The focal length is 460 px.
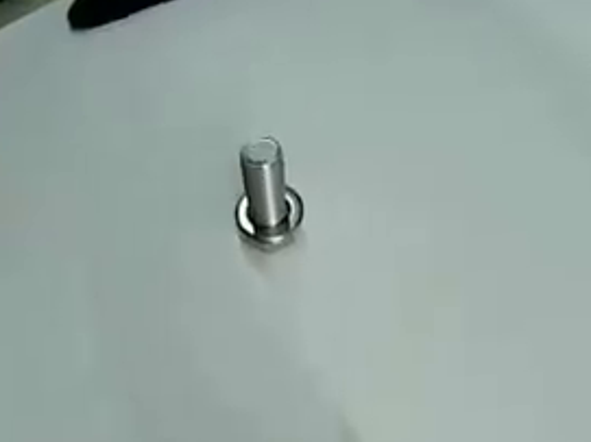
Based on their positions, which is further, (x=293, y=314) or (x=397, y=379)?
(x=293, y=314)

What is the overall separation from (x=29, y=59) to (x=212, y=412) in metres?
0.382

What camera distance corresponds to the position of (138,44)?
368mm

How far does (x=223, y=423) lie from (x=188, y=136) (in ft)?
0.611

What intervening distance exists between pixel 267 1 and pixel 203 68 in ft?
0.353

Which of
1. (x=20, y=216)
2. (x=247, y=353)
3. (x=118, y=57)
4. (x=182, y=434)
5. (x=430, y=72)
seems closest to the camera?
(x=182, y=434)

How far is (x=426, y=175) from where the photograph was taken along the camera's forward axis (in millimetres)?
282

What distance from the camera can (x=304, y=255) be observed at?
0.832 ft

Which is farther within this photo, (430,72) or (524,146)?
(430,72)

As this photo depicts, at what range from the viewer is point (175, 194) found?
0.279 meters

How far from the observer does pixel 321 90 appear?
323mm

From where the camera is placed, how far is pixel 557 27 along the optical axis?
0.392 m

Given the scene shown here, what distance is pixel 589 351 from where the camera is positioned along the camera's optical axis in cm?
21.8

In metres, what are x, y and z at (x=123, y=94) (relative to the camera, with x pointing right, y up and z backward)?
(-0.134, 0.103, -0.333)

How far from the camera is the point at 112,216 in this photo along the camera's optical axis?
0.897 feet

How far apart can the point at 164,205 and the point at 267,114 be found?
0.305 feet

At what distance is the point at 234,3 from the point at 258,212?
10.19 inches

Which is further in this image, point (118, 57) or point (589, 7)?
point (589, 7)

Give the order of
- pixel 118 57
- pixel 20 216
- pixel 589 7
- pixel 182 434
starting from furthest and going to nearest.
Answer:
pixel 589 7 → pixel 118 57 → pixel 20 216 → pixel 182 434

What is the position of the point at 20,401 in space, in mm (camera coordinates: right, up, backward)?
(-162, -90, -215)

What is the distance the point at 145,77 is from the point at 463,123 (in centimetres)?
24.1

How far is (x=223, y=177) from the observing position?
284mm

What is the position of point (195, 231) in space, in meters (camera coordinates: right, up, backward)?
(-0.058, -0.005, -0.264)
